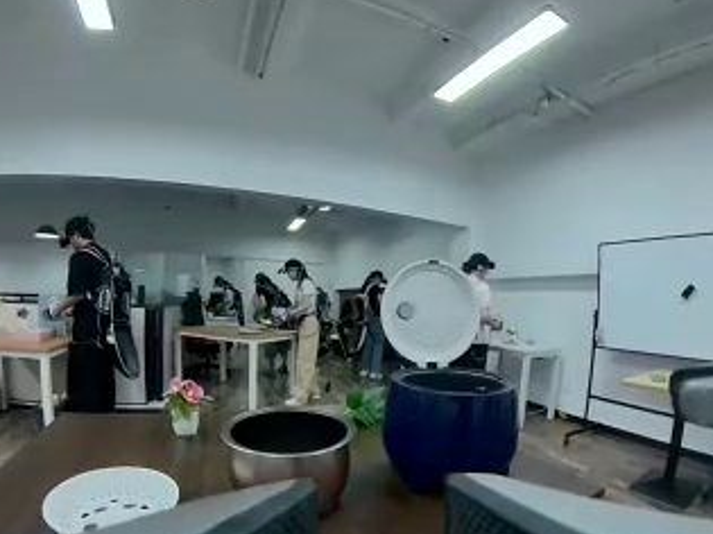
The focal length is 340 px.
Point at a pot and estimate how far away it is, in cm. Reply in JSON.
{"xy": [449, 419], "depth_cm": 59.3}
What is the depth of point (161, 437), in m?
0.756
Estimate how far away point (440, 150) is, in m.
3.832
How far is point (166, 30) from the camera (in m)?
2.397
